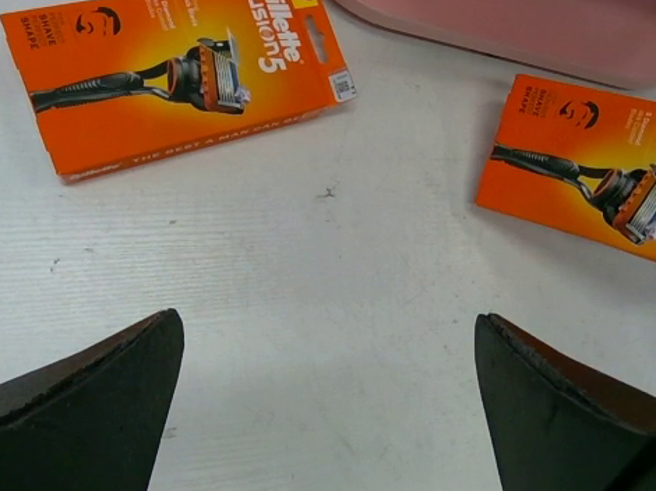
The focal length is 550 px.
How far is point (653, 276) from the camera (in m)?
0.48
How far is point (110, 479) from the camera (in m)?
0.11
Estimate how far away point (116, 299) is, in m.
0.34
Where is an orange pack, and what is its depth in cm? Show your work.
Position in the image: (145, 77)
Endpoints: (31, 100), (328, 22)
Size in the image = √((328 − 31)² + (100 − 22)²) = 307 px
Physical size ≈ 19.6 cm
Distance from the camera = focal length × physical size ÷ size in the image = 550 × 19.6 ÷ 307 = 35.1 cm
